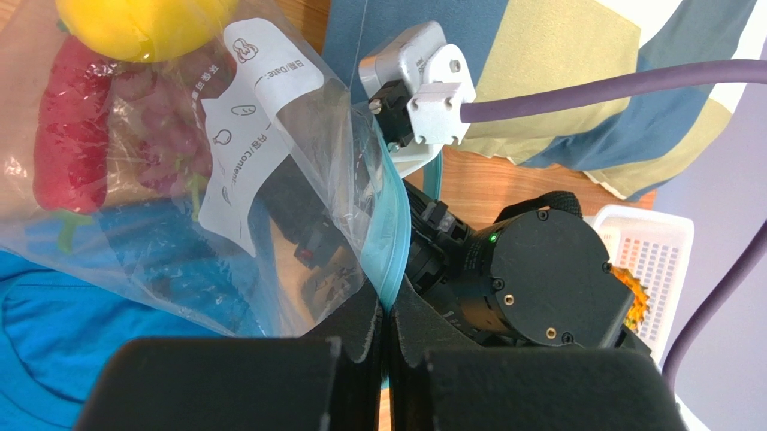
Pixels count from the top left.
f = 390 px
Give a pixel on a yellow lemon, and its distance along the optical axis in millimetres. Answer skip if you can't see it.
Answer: (144,23), 201 millimetres
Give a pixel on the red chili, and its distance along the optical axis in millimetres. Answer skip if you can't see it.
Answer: (70,134), 214 millimetres
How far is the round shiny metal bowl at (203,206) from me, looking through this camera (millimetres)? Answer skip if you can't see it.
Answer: skip
